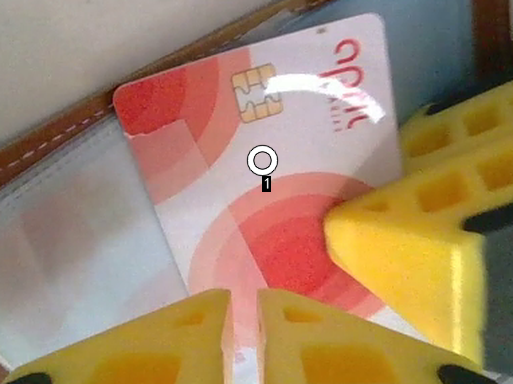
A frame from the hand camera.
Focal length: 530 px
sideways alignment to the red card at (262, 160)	right by 0.004 metres
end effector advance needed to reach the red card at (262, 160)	0.029 metres
